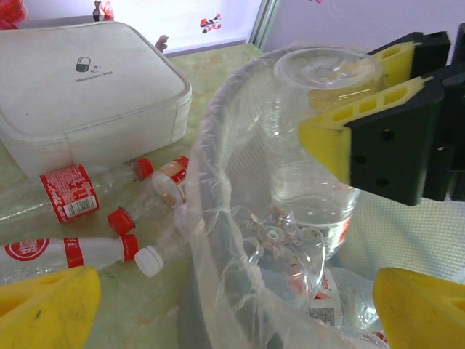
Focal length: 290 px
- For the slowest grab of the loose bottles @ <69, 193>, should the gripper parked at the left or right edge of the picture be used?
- Right.
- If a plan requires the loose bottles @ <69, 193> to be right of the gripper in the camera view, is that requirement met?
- No.
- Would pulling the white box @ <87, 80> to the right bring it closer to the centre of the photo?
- Yes.
